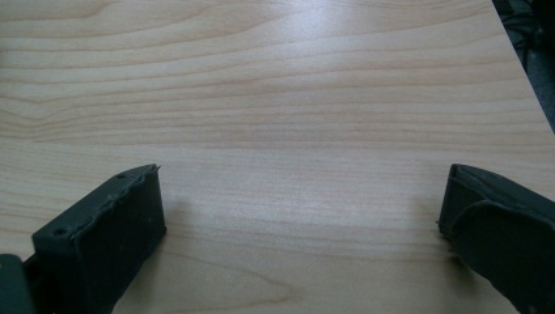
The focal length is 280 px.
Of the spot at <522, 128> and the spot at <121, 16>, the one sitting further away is the spot at <121, 16>.
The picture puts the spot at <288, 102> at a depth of 12.7 cm.
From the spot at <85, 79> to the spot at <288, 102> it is 9.6 cm.
